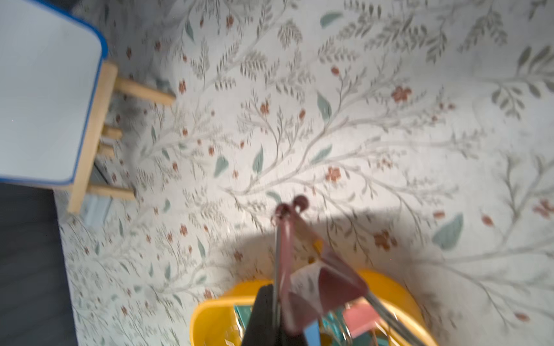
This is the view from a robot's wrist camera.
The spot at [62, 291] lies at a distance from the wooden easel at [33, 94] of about 55.7cm.
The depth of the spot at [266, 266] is 27.1cm.
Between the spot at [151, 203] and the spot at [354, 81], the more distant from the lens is the spot at [151, 203].
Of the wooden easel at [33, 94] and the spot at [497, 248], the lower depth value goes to the spot at [497, 248].
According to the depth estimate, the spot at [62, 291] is 55.3cm from the camera.
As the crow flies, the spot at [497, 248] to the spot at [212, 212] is 29.6cm.
